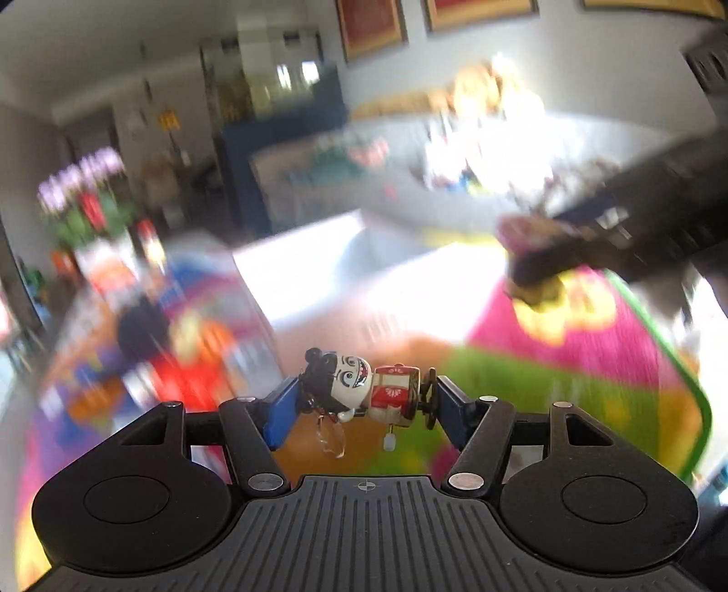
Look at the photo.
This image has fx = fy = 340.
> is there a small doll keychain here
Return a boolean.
true
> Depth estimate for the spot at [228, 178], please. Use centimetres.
Roughly 219.1 centimetres from the viewpoint.
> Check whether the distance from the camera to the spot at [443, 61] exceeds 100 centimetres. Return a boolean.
true
